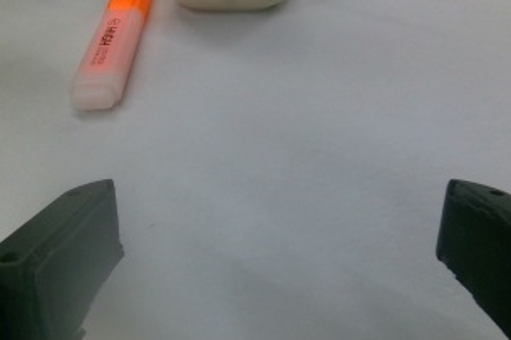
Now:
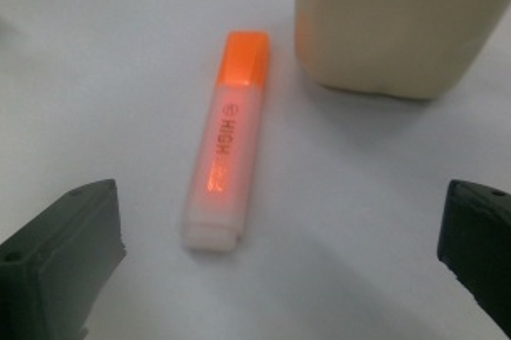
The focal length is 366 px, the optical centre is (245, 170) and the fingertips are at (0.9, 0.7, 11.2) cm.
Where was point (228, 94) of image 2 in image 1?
[113, 14]
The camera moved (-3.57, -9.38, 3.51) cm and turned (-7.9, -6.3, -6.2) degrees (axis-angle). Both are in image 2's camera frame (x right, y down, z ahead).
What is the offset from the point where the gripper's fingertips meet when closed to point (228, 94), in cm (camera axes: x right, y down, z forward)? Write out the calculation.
Match in image 1: (113, 14)
Lens distortion: small
With the camera's turn undone = (113, 14) rotated by (7.9, 6.3, 6.2) degrees = (170, -56)
Disparity in y = -56 - 94 = -150 px
Pixels from centre = -56 - 170 = -226 px
Depth = (focal length × move down - pixels from centre × move ahead) / disparity = (366 × (-9.38) - (-226) × 3.51) / (-150) = (-3433.08 - (-793.26)) / (-150) = -2639.82 / (-150) = 17.6 cm
Right of the camera = (x - centre x) × depth / focal length = (228 - 245) × 17.6 / 366 = -0.8 cm
Down from the camera = (y - centre y) × depth / focal length = (94 - 170) × 17.6 / 366 = -3.7 cm
From the fingertips = (right, down, depth) - fingertips = (-0.8, -3.7, 17.6) - (0.9, 0.7, 11.2) = (-1.7, -4.4, 6.4) cm
Would closing now pinch that exact spot? no
